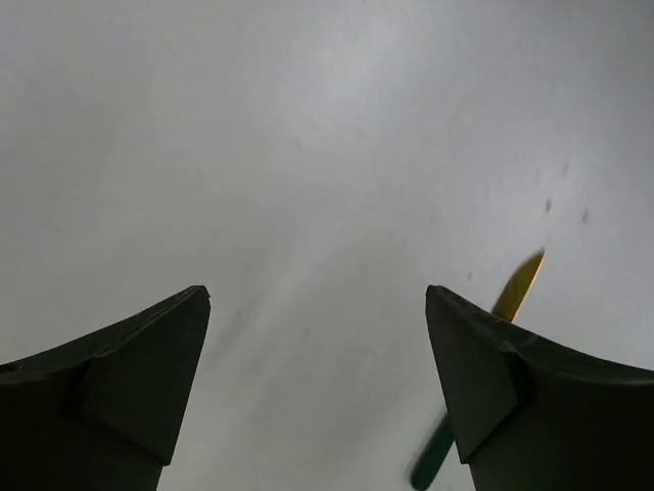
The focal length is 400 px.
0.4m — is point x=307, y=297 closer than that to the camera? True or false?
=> true
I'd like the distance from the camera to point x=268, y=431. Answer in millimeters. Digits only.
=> 291
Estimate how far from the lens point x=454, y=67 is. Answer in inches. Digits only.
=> 9.5
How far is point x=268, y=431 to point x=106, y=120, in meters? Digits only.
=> 0.238
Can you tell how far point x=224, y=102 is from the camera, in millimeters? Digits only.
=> 246
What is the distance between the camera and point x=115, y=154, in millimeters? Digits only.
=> 253
